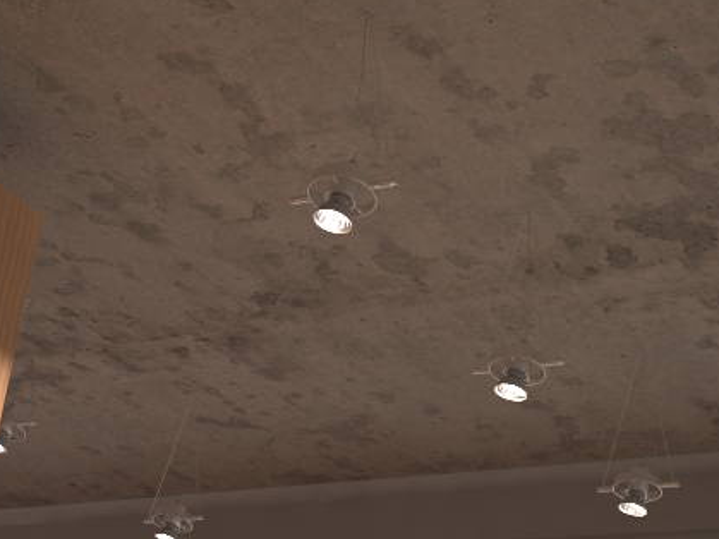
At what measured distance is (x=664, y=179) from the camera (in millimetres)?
3447

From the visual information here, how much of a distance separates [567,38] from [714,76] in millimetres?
317

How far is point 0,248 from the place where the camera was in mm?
3343

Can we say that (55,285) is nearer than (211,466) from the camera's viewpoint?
Yes

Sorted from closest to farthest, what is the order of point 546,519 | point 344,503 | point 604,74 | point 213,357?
point 604,74, point 213,357, point 546,519, point 344,503

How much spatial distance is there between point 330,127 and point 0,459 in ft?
9.35

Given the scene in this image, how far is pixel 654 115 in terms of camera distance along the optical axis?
10.6 feet

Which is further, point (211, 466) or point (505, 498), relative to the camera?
point (211, 466)

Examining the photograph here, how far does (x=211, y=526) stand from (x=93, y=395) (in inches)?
35.8

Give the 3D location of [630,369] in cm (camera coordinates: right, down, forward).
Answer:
(78, 29, 438)

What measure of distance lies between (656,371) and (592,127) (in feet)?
4.22

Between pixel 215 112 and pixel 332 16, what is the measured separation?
0.47 m

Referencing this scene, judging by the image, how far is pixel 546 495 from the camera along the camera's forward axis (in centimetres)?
505

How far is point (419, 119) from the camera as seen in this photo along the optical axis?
3337mm

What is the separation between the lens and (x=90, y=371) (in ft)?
15.9

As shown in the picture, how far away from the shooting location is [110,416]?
5182mm

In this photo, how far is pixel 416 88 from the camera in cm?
323

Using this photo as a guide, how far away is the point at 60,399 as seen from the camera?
5086 millimetres

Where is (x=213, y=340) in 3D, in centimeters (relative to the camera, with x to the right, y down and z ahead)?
(-44, 21, 452)

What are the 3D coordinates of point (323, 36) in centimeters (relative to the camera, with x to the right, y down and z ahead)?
(-7, -47, 311)

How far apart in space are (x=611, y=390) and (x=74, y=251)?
1.64m

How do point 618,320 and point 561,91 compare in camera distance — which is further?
point 618,320

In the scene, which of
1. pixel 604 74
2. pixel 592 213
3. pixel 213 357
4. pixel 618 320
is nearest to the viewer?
pixel 604 74
